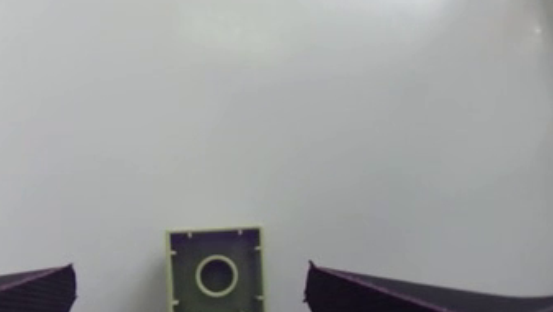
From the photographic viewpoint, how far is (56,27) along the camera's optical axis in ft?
0.645

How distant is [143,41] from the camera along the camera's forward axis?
20.5cm

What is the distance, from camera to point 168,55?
0.677ft

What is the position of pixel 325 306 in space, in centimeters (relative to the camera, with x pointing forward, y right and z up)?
(10.4, 1.6, -4.4)

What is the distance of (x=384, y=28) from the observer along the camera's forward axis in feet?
0.800

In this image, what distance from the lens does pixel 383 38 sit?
0.241m

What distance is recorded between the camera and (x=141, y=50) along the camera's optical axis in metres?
0.204

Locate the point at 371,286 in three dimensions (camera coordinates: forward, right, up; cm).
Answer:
(8.4, 2.4, -3.1)

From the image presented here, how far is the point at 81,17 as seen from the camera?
20.2 cm

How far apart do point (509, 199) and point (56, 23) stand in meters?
0.334

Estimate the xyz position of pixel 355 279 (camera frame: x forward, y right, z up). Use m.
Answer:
(0.092, 0.022, -0.031)

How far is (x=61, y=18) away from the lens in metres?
0.199

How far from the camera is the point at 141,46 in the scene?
204mm
